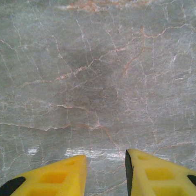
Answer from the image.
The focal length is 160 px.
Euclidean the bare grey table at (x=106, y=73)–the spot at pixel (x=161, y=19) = 0.064 m
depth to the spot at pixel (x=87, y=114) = 0.145 m
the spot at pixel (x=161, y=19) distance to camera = 0.132 m
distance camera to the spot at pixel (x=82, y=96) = 0.141 m
